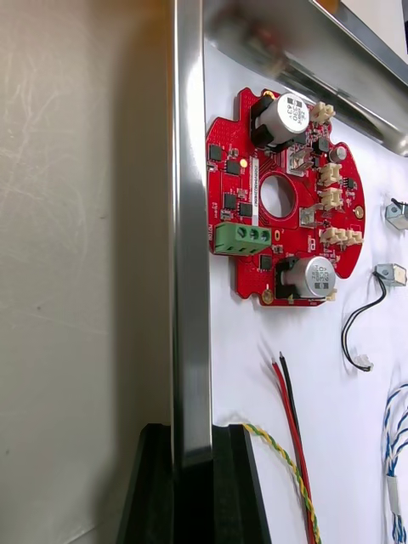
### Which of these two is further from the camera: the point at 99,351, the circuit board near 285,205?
the circuit board near 285,205

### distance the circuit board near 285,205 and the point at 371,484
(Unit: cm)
about 16.3 cm

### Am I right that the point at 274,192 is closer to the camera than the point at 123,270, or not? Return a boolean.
false

